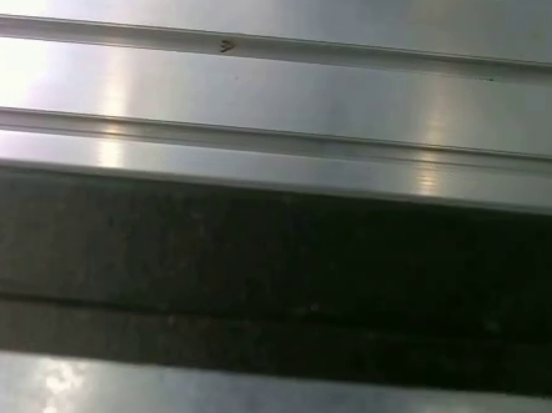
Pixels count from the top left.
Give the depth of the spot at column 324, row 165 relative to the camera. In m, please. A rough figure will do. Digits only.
0.21
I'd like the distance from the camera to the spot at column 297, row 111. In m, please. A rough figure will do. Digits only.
0.21
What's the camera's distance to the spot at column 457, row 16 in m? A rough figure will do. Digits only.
0.21
